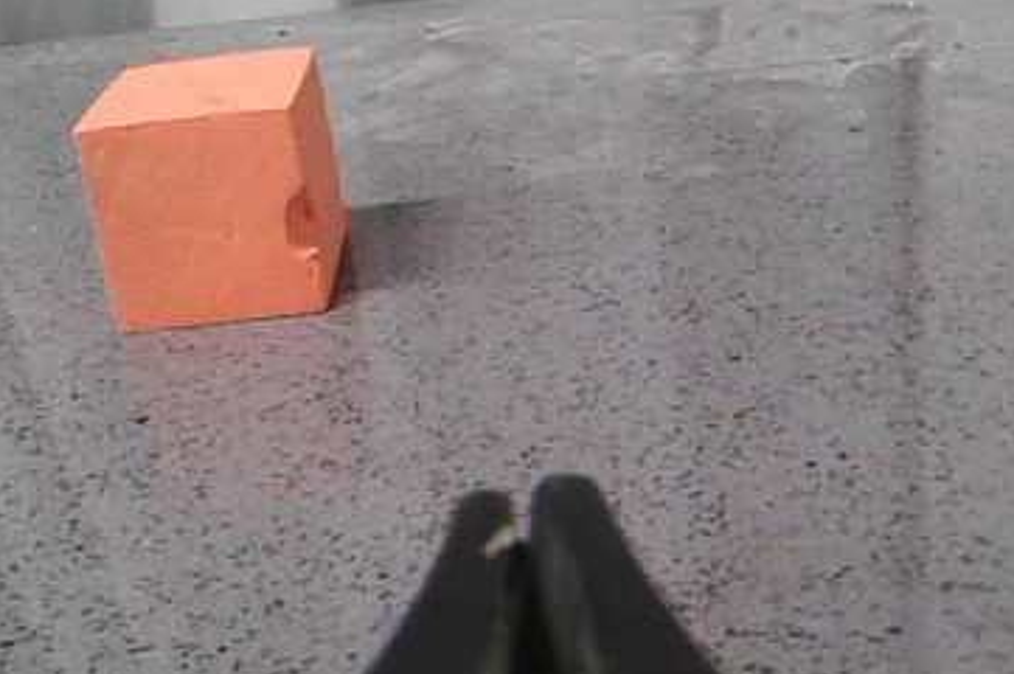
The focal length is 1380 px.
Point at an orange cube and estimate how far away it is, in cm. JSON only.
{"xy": [212, 189], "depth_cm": 37.7}
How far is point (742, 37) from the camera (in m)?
0.603
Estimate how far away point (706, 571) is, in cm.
26.8
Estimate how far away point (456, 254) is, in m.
0.419
